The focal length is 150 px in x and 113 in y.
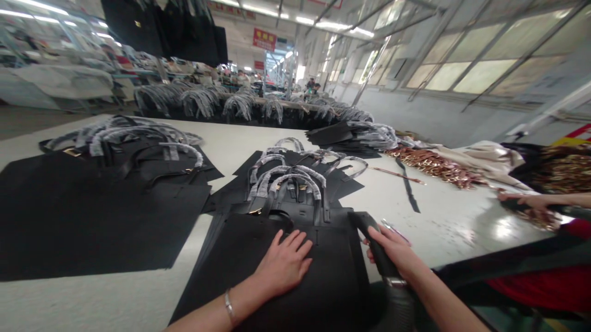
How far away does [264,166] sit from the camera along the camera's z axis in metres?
0.660

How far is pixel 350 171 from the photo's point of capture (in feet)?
2.472

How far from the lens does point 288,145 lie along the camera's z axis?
918mm

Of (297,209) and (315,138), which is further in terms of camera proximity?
(315,138)

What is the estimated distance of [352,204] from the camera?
0.537 m

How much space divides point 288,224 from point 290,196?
133mm

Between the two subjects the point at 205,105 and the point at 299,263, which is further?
the point at 205,105

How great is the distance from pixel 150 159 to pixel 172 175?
0.380 feet

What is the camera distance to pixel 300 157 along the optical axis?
2.419ft

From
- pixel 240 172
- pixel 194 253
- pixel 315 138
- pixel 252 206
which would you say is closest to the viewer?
pixel 194 253

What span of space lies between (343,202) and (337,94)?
6891mm

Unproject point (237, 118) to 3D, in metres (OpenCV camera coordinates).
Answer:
(-0.503, -0.560, 1.239)

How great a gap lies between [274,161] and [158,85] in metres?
1.454

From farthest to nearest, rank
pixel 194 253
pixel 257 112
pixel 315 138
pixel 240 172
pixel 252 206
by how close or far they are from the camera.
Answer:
pixel 257 112 → pixel 315 138 → pixel 240 172 → pixel 252 206 → pixel 194 253

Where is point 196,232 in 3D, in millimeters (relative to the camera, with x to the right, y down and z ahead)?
(-255, 217, 368)

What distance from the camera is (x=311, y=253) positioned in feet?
1.176

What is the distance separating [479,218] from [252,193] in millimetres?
897

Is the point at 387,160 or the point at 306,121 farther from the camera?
the point at 306,121

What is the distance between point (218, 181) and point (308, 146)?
0.612 m

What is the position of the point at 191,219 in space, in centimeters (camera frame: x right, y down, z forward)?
(-28.7, 18.8, 39.4)

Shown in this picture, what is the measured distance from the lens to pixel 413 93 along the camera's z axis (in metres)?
3.218

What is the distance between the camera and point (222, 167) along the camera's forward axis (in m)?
0.633

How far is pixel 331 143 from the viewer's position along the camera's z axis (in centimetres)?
97.3
